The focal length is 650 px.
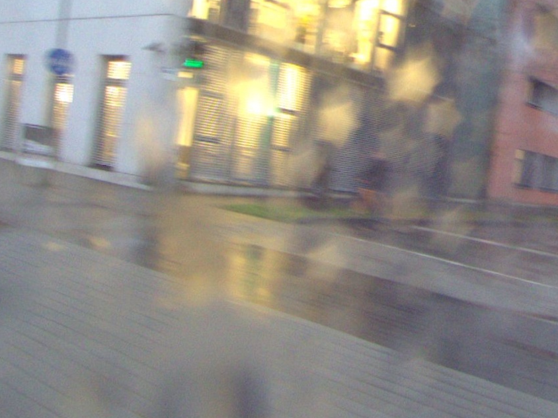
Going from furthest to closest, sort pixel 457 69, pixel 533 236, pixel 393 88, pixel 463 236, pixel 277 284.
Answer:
pixel 457 69
pixel 393 88
pixel 533 236
pixel 463 236
pixel 277 284

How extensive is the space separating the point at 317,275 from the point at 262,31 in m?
11.9

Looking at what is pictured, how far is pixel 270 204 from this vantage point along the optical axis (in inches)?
655

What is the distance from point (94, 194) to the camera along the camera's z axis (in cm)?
1499

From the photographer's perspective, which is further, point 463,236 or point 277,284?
point 463,236

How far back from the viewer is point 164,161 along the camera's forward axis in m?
12.4

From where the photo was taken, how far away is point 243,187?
61.5 feet

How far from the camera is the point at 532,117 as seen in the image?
31.2m

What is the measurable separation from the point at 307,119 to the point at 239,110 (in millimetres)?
2722

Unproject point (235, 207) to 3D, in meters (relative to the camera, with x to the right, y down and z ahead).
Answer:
(-0.90, -0.04, 14.89)

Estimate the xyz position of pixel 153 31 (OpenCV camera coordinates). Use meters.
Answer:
(-3.01, -4.24, 17.04)

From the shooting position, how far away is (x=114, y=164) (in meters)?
18.5

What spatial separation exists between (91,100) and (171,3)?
12.7ft

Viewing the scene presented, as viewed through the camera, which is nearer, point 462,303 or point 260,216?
point 462,303

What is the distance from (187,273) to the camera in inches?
305

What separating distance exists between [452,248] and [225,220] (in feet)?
14.6

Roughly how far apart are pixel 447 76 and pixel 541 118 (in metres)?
9.09

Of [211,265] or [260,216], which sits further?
[260,216]

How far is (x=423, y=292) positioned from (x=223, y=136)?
11.1 metres

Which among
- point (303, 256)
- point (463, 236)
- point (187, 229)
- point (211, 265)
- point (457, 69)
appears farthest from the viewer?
point (457, 69)

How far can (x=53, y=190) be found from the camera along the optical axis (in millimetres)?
15309

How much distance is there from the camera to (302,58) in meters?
19.7

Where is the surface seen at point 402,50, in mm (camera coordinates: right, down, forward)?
(4430, -5547, 23176)
